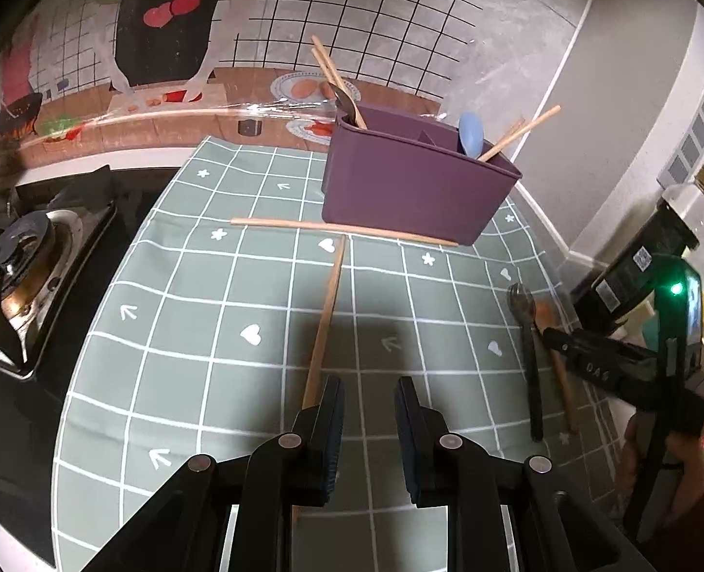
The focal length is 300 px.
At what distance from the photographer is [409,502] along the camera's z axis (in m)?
0.141

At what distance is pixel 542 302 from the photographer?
0.923ft

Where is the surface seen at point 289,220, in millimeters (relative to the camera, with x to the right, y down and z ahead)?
(-60, -63, 281)

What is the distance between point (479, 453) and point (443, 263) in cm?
24.3

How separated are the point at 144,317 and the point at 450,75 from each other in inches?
16.87

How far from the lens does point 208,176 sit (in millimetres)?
297

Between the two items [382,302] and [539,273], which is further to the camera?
[539,273]

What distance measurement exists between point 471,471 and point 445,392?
15.0 centimetres

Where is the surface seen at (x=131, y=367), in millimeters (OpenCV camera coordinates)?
(-147, 51, 153)

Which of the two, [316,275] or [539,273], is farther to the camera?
[539,273]

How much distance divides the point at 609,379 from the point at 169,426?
28.1cm

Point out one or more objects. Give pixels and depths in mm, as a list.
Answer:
- green grid-patterned cloth (172, 317): 187 mm
- blue spoon (470, 135): 280 mm
- loose wooden chopstick (325, 324): 215 mm

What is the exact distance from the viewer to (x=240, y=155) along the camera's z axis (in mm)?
342

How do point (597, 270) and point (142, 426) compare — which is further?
point (597, 270)

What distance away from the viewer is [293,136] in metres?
0.363

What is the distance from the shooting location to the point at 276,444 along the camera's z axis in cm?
7.3

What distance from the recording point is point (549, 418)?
194 millimetres

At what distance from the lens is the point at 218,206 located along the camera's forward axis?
27.5 cm
